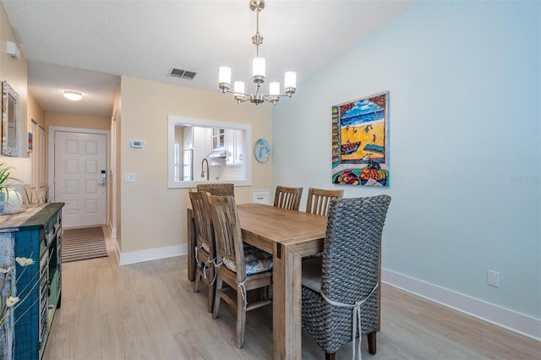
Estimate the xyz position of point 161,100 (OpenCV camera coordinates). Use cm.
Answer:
(-150, -109, 362)

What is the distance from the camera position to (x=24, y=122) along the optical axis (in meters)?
3.05

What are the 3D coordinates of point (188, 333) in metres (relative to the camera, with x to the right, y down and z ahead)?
(-0.59, 1.12, 1.93)

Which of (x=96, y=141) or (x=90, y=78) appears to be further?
(x=96, y=141)

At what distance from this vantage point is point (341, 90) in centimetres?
332

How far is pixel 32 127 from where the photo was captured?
163 inches

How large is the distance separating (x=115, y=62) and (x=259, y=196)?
2700 millimetres

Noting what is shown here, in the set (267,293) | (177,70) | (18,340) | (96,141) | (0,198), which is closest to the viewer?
(18,340)

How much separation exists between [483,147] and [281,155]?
8.95 feet

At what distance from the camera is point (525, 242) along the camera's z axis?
1935 mm

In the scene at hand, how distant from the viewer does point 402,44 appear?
269 centimetres

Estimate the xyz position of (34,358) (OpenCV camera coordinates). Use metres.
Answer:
(-1.29, 0.98, 1.45)

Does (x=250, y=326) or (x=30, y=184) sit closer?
(x=250, y=326)

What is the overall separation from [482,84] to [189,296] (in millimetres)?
3122

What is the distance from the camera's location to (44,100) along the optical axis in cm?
443

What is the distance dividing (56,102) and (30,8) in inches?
112

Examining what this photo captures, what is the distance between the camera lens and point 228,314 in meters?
2.19

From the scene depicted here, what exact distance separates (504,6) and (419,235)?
1.96 meters

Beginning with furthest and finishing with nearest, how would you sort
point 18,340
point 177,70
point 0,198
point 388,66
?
point 177,70 > point 388,66 > point 0,198 > point 18,340

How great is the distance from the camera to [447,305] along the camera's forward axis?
233 centimetres

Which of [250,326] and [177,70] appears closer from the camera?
[250,326]

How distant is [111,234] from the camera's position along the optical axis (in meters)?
4.85

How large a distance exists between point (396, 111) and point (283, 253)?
81.4 inches
